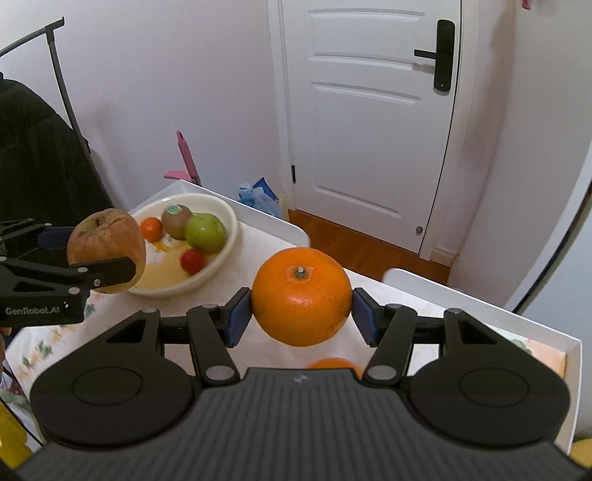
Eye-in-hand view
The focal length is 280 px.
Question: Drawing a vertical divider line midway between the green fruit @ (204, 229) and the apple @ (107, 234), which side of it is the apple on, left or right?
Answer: Left.

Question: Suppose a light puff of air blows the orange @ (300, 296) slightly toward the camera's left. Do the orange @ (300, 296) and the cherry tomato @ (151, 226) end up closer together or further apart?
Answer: Closer together.

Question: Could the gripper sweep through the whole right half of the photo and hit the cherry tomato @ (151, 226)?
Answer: No.

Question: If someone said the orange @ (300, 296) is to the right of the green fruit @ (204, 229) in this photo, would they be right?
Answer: Yes.

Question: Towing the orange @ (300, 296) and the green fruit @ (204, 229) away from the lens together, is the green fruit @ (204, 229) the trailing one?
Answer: No.

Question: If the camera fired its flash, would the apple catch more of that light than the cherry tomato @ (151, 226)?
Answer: Yes.

